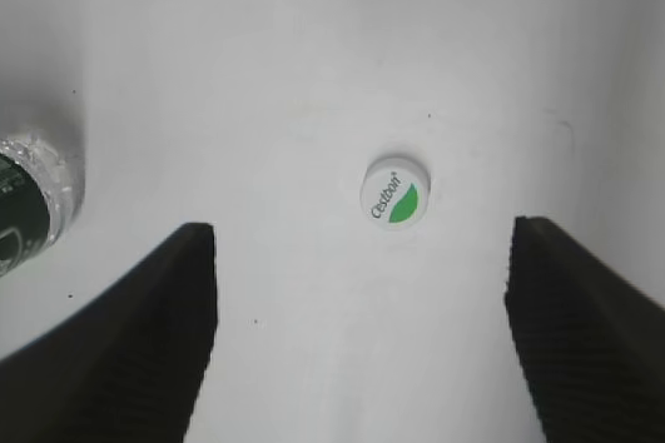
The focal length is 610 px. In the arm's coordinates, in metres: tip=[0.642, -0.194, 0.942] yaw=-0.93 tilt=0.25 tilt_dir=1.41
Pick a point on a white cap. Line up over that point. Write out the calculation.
White cap: at (396, 188)
Spot straight below the gripper: (419, 103)
Offset right in the image ≈ -0.009 m
Offset up in the image ≈ -0.037 m
Image right, in the arm's axes = (cos(yaw), sin(yaw)) = (cos(-0.93), sin(-0.93)) = (0.598, -0.802)
Image up, in the arm's axes = (-sin(yaw), cos(yaw)) = (0.802, 0.598)
Move = offset right · image right + offset up · image up = -0.009 · (0.598, -0.802) + (-0.037) · (0.802, 0.598) = (-0.035, -0.015) m
New position = tip + move = (0.642, -0.194) + (-0.035, -0.015) = (0.607, -0.209) m
Length of the move = √((-0.035)² + (-0.015)²) = 0.038 m
Lined up already (within 0.02 m)? 0.038 ≥ 0.02, so no
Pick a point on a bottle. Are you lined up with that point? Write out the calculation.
Bottle: at (23, 184)
Spot straight below the gripper: (419, 103)
Offset right in the image ≈ -0.172 m
Offset up in the image ≈ -0.034 m
Image right, in the arm's axes = (cos(yaw), sin(yaw)) = (cos(-0.93), sin(-0.93)) = (0.598, -0.802)
Image up, in the arm's axes = (-sin(yaw), cos(yaw)) = (0.802, 0.598)
Move = offset right · image right + offset up · image up = -0.172 · (0.598, -0.802) + (-0.034) · (0.802, 0.598) = (-0.130, 0.118) m
New position = tip + move = (0.642, -0.194) + (-0.130, 0.118) = (0.512, -0.076) m
Length of the move = √((-0.130)² + 0.118²) = 0.176 m
Lined up (within 0.02 m)? 0.176 ≥ 0.02, so no
